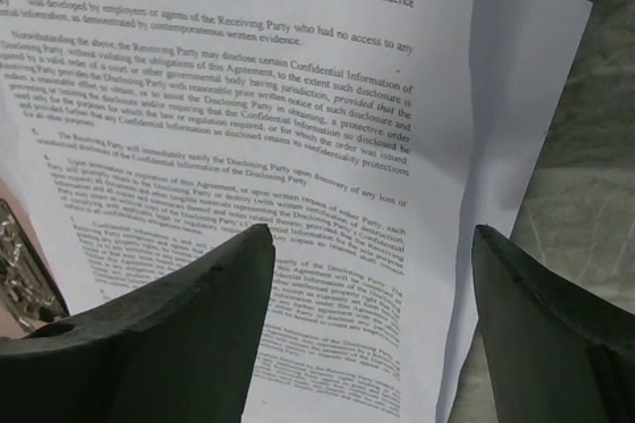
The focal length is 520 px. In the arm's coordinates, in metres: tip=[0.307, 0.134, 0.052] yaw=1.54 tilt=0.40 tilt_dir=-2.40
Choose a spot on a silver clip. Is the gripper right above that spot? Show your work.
Silver clip: at (16, 274)
Where the gripper would land: (406, 167)
Error right in the image ~ -0.217 m
Error up in the image ~ -0.104 m
Image right, in the arm's axes = (cos(yaw), sin(yaw)) = (cos(1.54), sin(1.54)) = (0.031, 1.000)
Image up, in the arm's axes = (-sin(yaw), cos(yaw)) = (-1.000, 0.031)
Move = error right * image right + error up * image up = -0.217 * (0.031, 1.000) + (-0.104) * (-1.000, 0.031) = (0.097, -0.220) m
New position = tip + move = (0.307, 0.134) + (0.097, -0.220) = (0.404, -0.086) m
Length of the move = sqrt(0.097**2 + (-0.220)**2) = 0.240 m
Lined up (within 0.02 m)? 0.240 >= 0.02, so no
